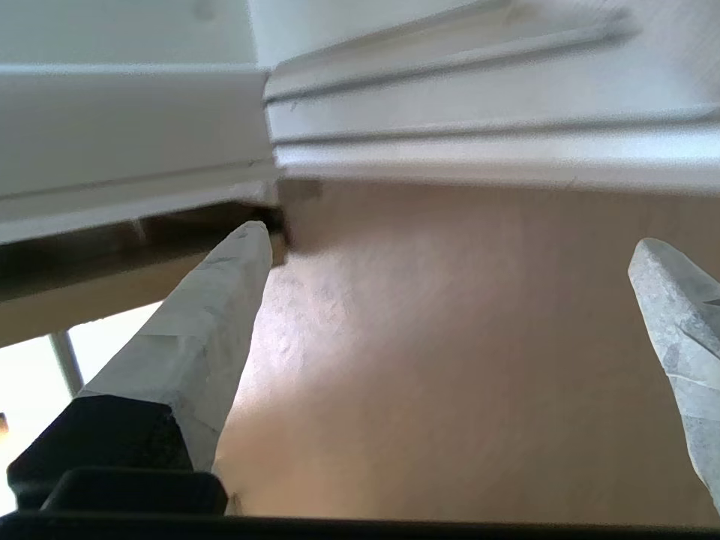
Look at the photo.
the spot at pixel column 371, row 285 depth from viewpoint - 53.9 cm
deeper object, the spot at pixel column 685, row 154 vs the spot at pixel column 553, row 214 - the spot at pixel column 553, row 214
depth of the spot at pixel column 660, row 514 - 33.8 cm
the spot at pixel column 566, row 493 distance from viewpoint - 40.2 cm
range to the spot at pixel column 637, row 470 - 34.3 cm
3D dist the spot at pixel column 371, row 285 to the spot at pixel column 637, row 470 - 30.8 cm
estimated 3D distance, the spot at pixel column 685, row 154 to the spot at pixel column 660, row 514 - 28.3 cm
lens-to-spot at pixel column 500, row 92 distance - 26.9 cm
